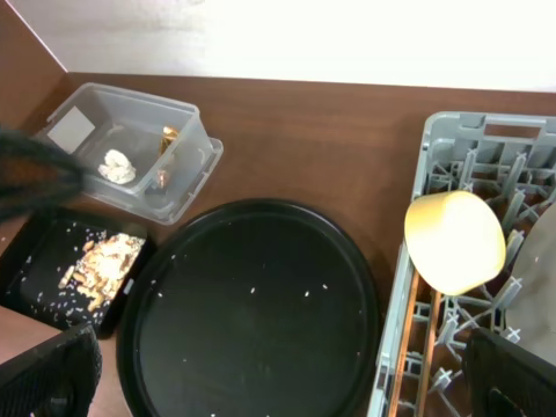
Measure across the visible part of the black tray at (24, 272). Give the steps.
Physical span ≈ 19.6 cm
Opposite edges: (44, 322), (89, 213)
Span in pixels = sqrt((89 - 44)^2 + (322 - 213)^2) = 118 px
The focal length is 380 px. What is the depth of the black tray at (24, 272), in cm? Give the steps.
Depth = focal length * physical span / span in pixels = 380 * 19.6 / 118 = 63.1 cm
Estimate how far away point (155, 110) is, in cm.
70.4
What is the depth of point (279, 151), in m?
0.67
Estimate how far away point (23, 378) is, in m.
0.07
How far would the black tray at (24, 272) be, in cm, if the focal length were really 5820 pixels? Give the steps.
Depth = focal length * physical span / span in pixels = 5820 * 19.6 / 118 = 966.7 cm
